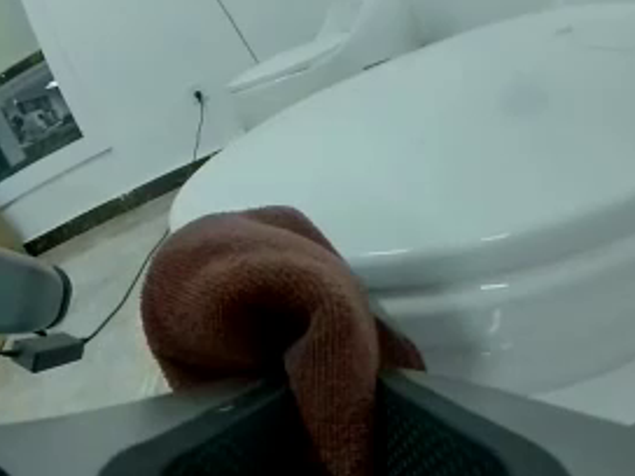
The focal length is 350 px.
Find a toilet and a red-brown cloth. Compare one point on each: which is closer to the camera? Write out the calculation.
Toilet: pixel (367, 29), depth ≈ 99.0 cm
Red-brown cloth: pixel (243, 295), depth ≈ 9.6 cm
Comparison: 9.6 < 99.0
Closer to the camera: red-brown cloth
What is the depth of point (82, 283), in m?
1.165
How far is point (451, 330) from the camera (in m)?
0.118
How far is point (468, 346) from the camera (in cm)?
12.2
